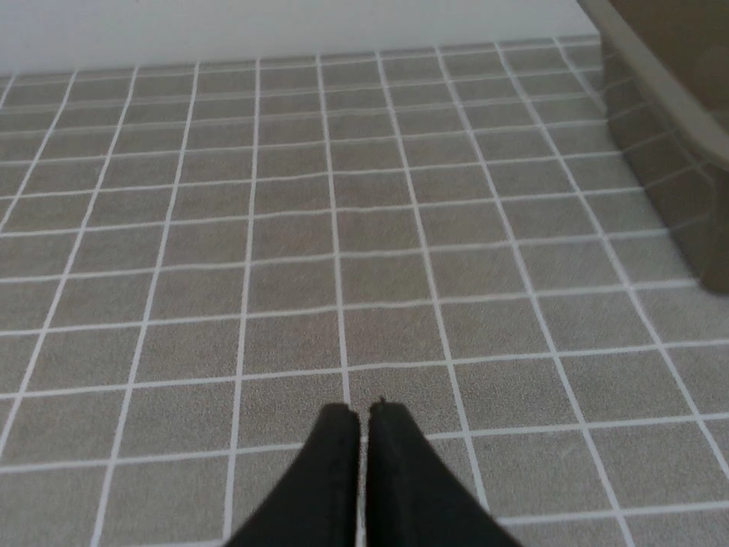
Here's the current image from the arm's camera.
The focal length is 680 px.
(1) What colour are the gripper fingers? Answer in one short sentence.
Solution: The gripper fingers are black.
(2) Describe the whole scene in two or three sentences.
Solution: A flat surface marked with a grid of pale lines fills most of the view. Part of a brown, box-like object shows at the upper right, and two dark gripper fingers poke in at the bottom. The rest of the surface is empty.
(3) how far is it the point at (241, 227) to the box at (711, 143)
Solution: ~23.3 cm
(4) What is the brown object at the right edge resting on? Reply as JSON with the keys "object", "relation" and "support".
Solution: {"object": "brown box-like object", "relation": "on", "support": "flat surface with grid lines"}
